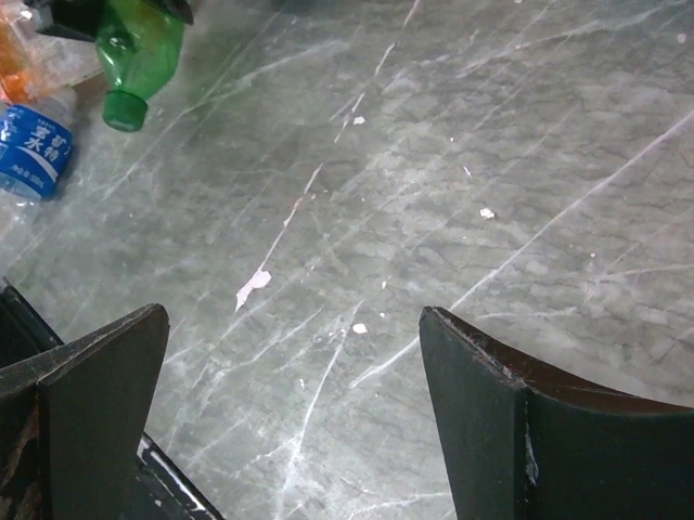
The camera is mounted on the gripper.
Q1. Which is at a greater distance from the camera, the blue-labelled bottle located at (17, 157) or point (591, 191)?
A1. The blue-labelled bottle located at (17, 157).

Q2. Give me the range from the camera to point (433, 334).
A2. Approx. 5.3in.

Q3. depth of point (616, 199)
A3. Approx. 9.4in.

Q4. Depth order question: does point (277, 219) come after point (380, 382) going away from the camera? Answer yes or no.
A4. Yes.

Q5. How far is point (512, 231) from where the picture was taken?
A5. Approx. 10.0in.

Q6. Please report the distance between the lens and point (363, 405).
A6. Approx. 10.0in.

